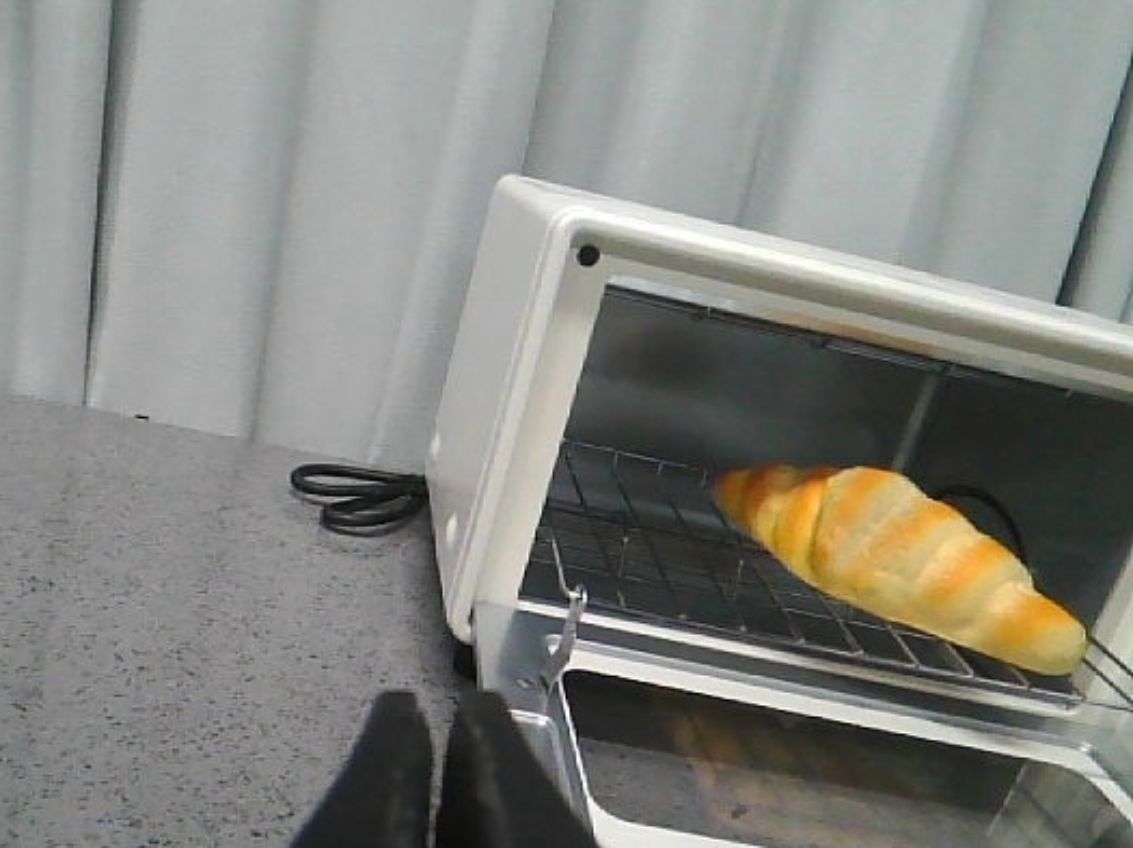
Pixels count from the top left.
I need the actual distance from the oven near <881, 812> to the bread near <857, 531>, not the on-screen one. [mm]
115 millimetres
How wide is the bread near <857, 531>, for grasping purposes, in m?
0.052 metres
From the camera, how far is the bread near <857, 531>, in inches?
16.7 inches
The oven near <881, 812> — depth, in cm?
43.3 centimetres
